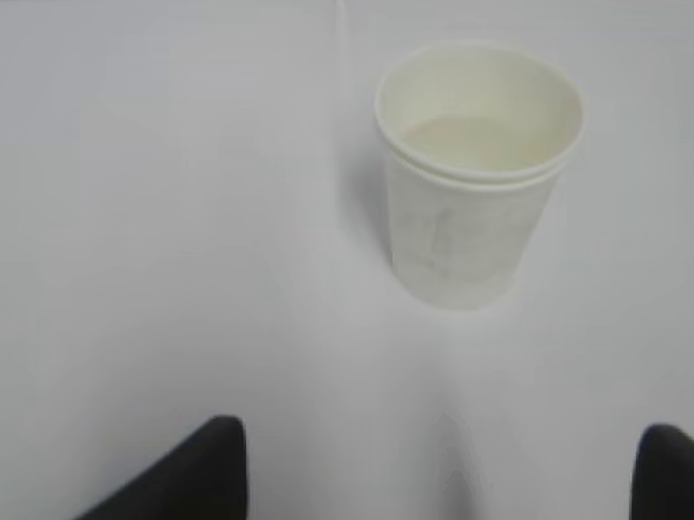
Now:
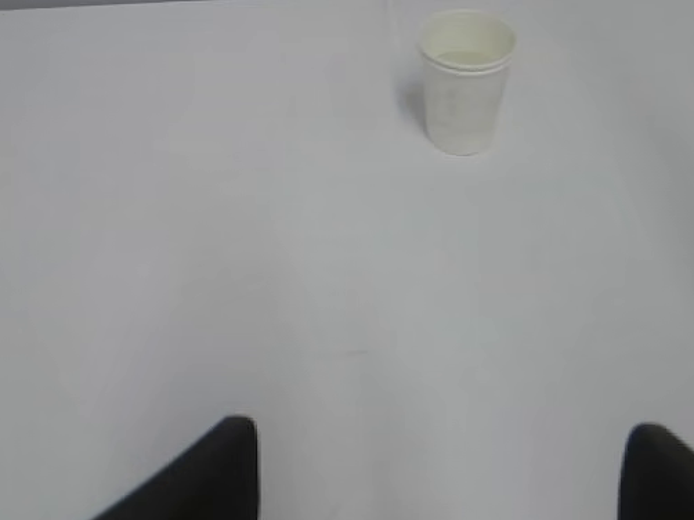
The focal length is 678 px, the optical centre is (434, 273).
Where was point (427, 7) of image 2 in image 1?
[403, 18]
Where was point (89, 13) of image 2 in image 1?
out of view
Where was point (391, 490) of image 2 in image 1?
out of view
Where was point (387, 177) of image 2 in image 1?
[314, 364]
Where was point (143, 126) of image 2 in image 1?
out of view
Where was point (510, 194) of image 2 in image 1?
[554, 404]
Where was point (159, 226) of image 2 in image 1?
out of view
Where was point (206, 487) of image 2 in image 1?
on the gripper
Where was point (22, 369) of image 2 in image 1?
out of view
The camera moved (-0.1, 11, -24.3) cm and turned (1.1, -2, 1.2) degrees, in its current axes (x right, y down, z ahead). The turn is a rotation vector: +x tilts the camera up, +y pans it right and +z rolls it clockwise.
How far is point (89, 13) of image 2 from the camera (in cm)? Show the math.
In image 1: out of view, so can't triangulate
Estimated depth ≈ 61.4 cm
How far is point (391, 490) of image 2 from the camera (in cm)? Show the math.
In image 1: out of view, so can't triangulate
Estimated depth ≈ 35.1 cm
